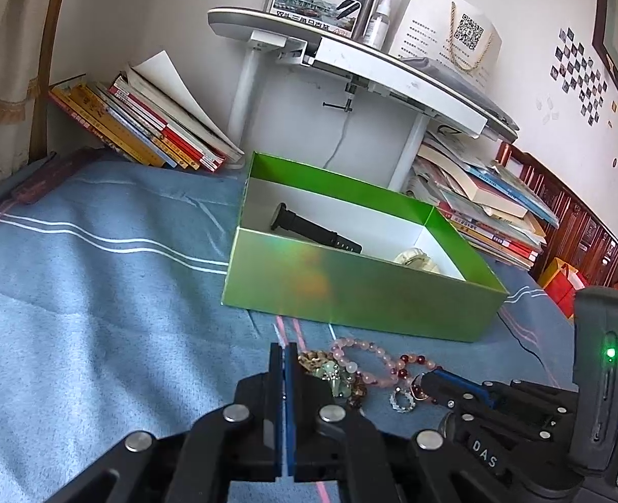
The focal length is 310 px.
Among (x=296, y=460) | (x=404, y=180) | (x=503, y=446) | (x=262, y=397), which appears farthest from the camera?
(x=404, y=180)

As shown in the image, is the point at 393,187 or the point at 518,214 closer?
the point at 518,214

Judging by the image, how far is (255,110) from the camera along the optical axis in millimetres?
555

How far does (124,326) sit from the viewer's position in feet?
0.62

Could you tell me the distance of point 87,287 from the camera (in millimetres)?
201

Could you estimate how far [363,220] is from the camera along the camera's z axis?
0.43 m

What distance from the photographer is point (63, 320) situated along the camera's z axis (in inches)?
6.64

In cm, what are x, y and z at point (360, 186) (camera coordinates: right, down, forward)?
(7.0, -8.7, 41.3)

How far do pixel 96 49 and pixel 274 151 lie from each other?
1.371 feet

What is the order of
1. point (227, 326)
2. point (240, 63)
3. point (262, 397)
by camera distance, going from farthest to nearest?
point (240, 63), point (227, 326), point (262, 397)

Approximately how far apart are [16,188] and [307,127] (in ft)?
1.71

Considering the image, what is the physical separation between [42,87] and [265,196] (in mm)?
350

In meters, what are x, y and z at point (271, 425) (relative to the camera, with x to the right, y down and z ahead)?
(-0.009, 0.046, 0.073)

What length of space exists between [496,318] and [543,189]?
741 millimetres

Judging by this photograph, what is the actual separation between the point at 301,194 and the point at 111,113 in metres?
0.30

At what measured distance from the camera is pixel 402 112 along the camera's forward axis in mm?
599

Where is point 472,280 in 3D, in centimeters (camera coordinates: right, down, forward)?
(19.4, 3.1, 33.5)

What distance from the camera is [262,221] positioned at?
0.35m

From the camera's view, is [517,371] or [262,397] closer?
[262,397]

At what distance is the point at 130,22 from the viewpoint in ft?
1.26

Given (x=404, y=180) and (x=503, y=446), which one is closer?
(x=503, y=446)

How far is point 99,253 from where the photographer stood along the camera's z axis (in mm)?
237

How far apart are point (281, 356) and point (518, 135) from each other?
3.063 ft
